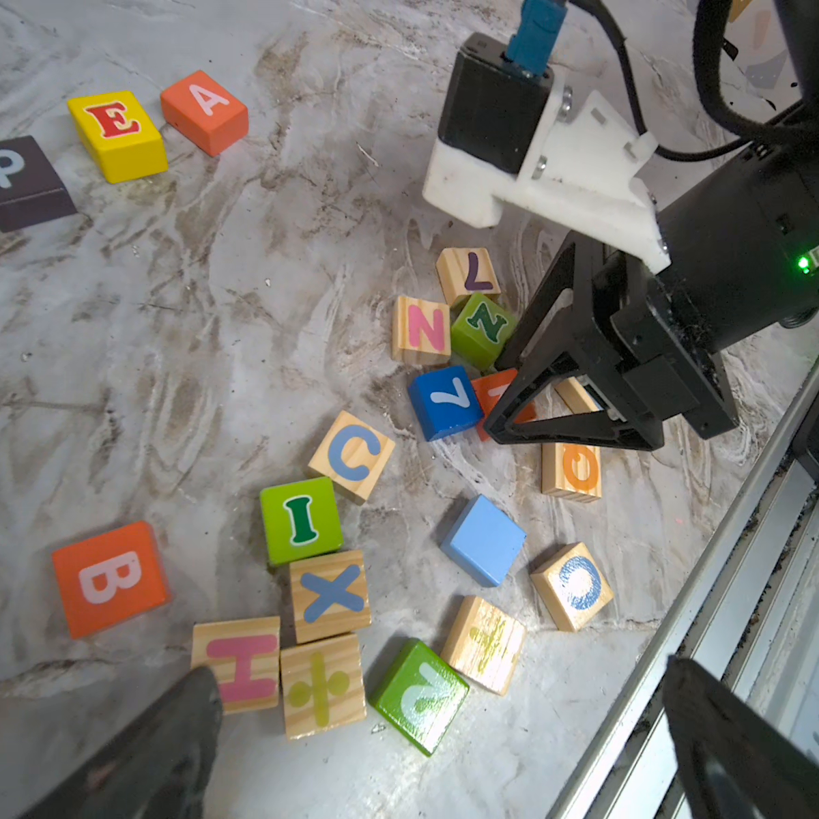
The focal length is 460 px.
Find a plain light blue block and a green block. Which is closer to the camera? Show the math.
Plain light blue block: pixel (484, 541), depth ~ 21.5 cm
Green block: pixel (420, 697), depth ~ 18.5 cm
Comparison: 18.5 < 21.5
Closer to the camera: green block
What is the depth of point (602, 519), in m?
0.261
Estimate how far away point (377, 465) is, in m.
0.210
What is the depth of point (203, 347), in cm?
21.4
